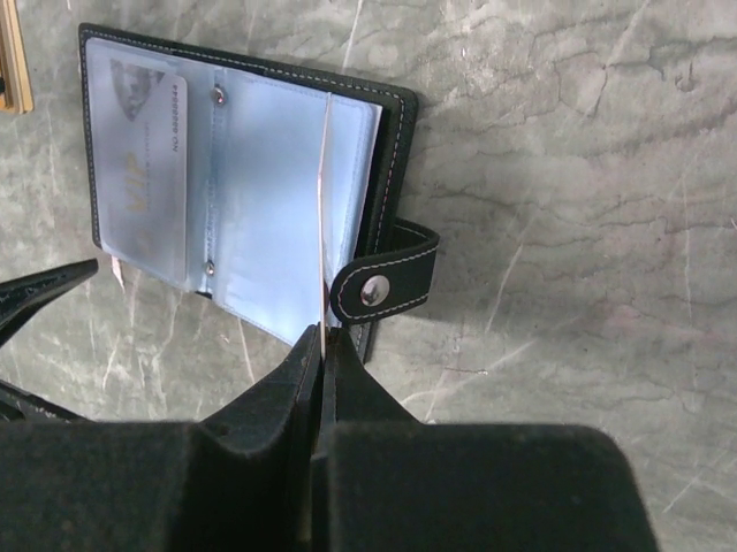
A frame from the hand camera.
- Could you tell me the width of the card holder?
- My estimate is 0.099 meters.
